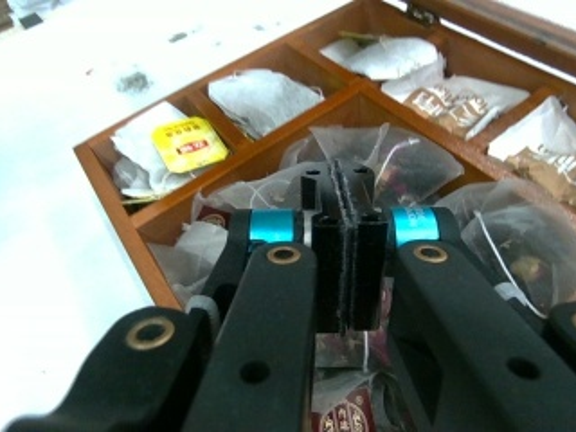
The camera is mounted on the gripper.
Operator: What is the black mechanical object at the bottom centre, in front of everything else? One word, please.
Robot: Gripper
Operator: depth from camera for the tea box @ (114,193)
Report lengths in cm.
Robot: 17.2 centimetres
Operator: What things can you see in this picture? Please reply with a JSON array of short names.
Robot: ["brown wooden divided box", "white tea bags", "yellow tag", "translucent mesh bags", "black robot gripper", "white surface"]
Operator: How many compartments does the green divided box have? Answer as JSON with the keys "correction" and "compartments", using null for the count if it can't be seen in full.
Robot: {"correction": "The divided box is brown and looks wooden, not green.", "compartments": null}
